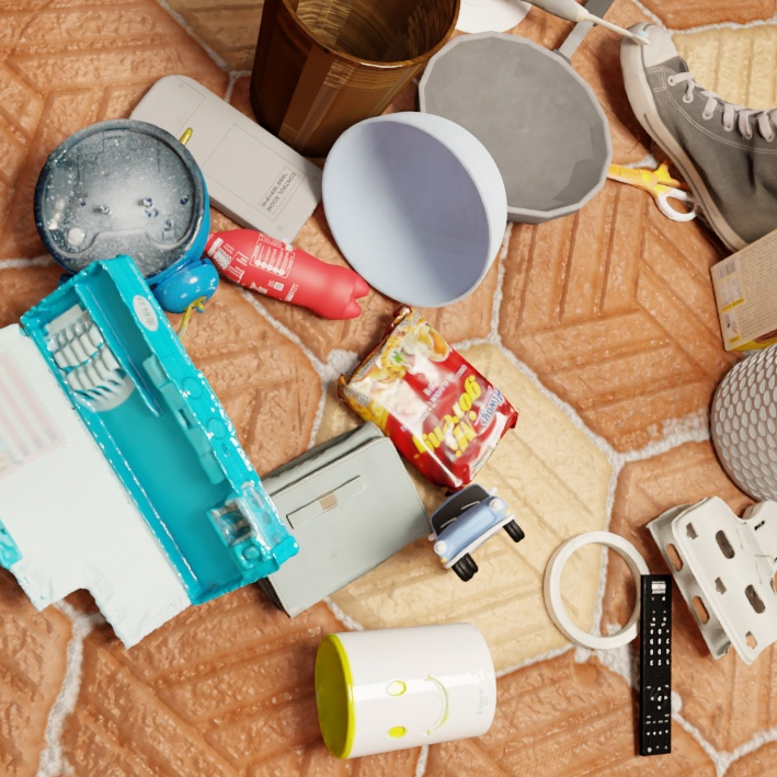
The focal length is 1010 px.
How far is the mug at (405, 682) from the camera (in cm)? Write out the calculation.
Opposite edges: (315, 690), (496, 690)
Actual size ≈ 12.5 cm
Apparent size = 496 − 315 = 181 px
Depth = focal length × actual size / apparent size = 1010 × 12.5 / 181 = 69.8 cm
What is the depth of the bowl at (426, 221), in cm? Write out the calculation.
Opposite edges: (414, 111), (414, 306)
Actual size ≈ 14.9 cm
Apparent size = 306 − 111 = 195 px
Depth = focal length × actual size / apparent size = 1010 × 14.9 / 195 = 77.2 cm
